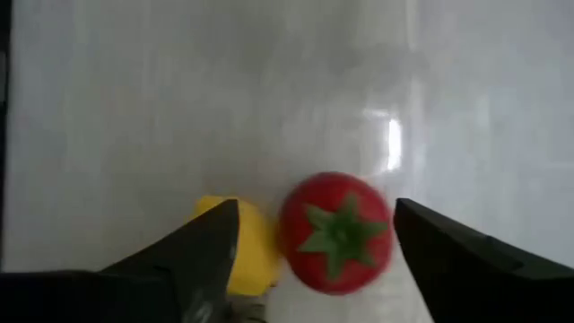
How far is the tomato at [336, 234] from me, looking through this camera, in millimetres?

140 millimeters

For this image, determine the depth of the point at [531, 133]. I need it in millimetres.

193 millimeters

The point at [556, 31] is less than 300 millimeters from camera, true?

yep

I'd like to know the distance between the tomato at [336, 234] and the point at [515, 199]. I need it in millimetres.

137 millimeters

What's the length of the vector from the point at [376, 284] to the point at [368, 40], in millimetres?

167 millimeters

